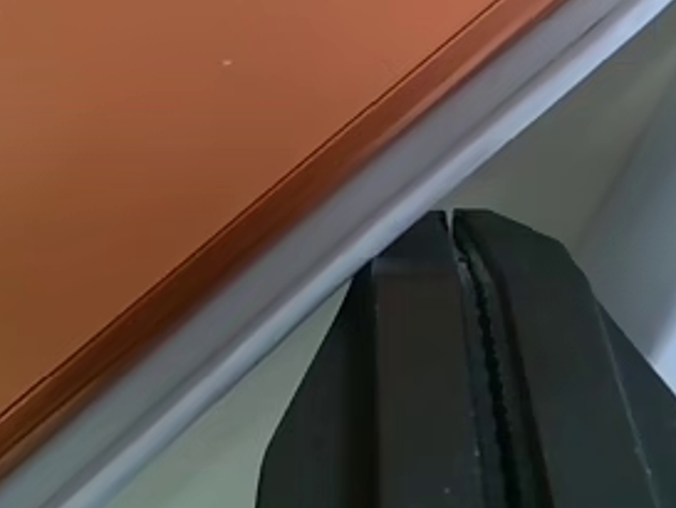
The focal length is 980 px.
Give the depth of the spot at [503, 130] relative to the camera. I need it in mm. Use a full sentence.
From the viewpoint of this photo, the spot at [503, 130] is 91 millimeters away.
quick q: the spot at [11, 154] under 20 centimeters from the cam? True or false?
true
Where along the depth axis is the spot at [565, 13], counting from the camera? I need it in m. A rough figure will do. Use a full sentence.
Seen from the camera, the spot at [565, 13] lies at a depth of 0.09 meters.
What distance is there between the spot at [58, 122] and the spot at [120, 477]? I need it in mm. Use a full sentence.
The segment joining the spot at [58, 122] and the spot at [120, 477] has a length of 30 millimeters.
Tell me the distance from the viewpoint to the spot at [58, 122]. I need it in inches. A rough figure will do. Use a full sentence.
The spot at [58, 122] lies at roughly 3 inches from the camera.
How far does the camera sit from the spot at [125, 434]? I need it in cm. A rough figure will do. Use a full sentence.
The spot at [125, 434] has a depth from the camera of 8 centimeters.
